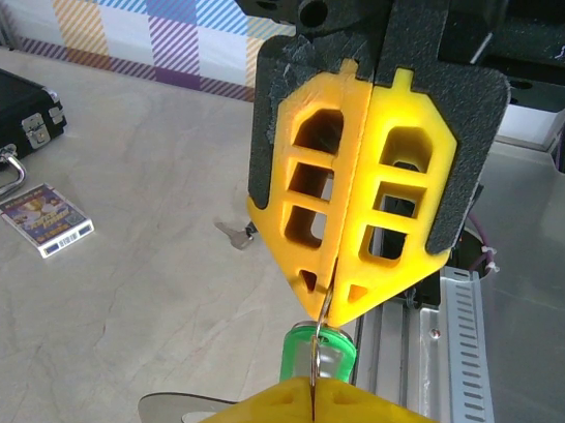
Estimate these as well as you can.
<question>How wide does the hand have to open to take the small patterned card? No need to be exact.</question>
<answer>Around 6 cm</answer>
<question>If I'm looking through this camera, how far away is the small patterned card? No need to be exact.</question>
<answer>Around 44 cm</answer>
